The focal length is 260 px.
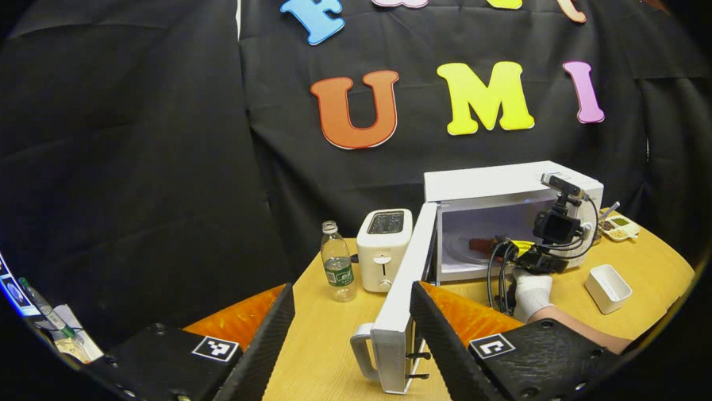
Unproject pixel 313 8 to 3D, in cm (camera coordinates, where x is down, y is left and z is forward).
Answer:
(-81.2, 16.6, 68.4)

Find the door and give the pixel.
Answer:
(406, 283)

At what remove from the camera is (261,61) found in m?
0.722

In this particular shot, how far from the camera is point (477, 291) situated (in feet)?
1.554

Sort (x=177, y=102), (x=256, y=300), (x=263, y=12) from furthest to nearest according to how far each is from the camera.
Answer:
(x=263, y=12) > (x=177, y=102) > (x=256, y=300)

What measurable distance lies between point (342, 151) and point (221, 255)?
22.03 inches

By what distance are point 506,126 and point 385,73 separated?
18.66 inches

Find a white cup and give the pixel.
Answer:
(607, 287)

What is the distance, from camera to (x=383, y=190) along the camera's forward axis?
851 mm

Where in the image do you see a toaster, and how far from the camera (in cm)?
(383,246), 49.5 cm

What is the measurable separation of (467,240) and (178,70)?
3.273 ft

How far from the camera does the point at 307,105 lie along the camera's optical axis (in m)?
0.794

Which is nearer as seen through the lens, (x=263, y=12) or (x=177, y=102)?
(x=177, y=102)

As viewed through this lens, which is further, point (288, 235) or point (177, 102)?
point (288, 235)

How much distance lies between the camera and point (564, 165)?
715mm

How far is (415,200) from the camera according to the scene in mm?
849

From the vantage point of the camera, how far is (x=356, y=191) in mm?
860

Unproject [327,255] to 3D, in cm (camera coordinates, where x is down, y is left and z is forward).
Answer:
(12.4, 5.6, 49.0)

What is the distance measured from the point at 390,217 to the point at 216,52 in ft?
2.645

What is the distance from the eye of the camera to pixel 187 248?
2.032ft
